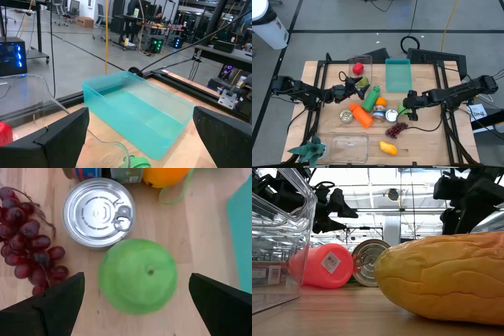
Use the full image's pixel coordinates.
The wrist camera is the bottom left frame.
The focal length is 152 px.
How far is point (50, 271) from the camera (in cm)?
17.2
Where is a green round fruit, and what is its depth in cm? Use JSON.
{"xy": [137, 275], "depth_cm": 13.1}
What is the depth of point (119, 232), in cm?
17.2
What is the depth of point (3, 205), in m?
0.169
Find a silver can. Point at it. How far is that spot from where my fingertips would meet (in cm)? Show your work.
Where the fingertips would meet: pixel (136, 279), depth ≈ 10.9 cm
Silver can: pixel (98, 211), depth ≈ 17.5 cm
Ahead = object depth − fingertip depth = 17.5 − 10.9 = 6.6 cm
Right of the fingertips ≈ -3.7 cm
Down from the fingertips ≈ -6.7 cm
Straight-line distance = √(ahead² + right² + down²) = √(6.6² + (-3.7)² + (-6.7)²) = 10.1 cm
